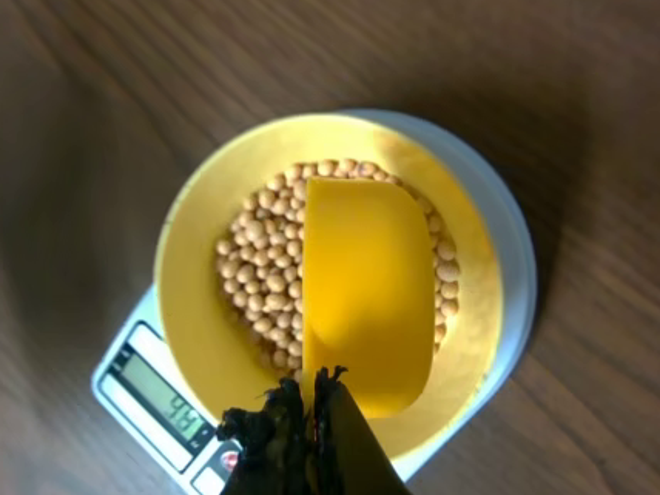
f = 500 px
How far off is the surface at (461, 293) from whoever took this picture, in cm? 19 cm
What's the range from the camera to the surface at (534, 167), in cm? 23 cm
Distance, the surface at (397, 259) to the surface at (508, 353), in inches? 4 in
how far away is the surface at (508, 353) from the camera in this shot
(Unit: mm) 198 mm
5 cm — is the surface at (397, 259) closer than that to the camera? no
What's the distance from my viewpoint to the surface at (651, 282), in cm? 22 cm
